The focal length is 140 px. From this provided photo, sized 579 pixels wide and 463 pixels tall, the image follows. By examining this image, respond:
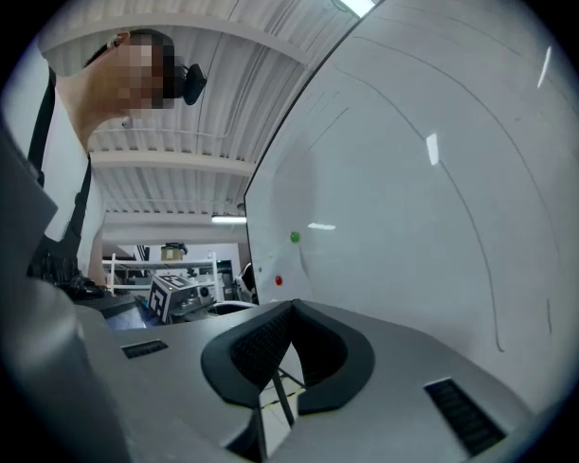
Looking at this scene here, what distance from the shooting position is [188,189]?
226.5cm

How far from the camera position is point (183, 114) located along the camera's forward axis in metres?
1.089

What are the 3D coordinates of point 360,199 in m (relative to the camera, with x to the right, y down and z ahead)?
(0.124, -0.056, 0.229)

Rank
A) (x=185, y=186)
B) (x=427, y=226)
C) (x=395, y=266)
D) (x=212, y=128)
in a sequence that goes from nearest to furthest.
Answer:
(x=427, y=226) → (x=395, y=266) → (x=212, y=128) → (x=185, y=186)

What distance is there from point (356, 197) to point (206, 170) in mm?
2249

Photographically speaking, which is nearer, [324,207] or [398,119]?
[398,119]

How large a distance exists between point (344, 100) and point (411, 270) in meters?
0.361

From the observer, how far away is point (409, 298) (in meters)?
0.157

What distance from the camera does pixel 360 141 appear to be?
21.9cm

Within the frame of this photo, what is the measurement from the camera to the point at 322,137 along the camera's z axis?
30.1cm

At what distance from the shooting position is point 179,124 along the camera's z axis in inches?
46.72

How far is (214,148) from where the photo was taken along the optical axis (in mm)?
1692

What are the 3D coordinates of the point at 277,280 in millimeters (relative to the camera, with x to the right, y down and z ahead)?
(-43, 171, 483)

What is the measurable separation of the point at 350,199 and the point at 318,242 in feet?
0.398

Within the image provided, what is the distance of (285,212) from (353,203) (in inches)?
9.50

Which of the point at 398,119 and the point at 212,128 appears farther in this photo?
the point at 212,128

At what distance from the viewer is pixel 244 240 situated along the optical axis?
12.852ft

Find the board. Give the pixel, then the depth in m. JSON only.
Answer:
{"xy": [418, 222], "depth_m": 0.151}
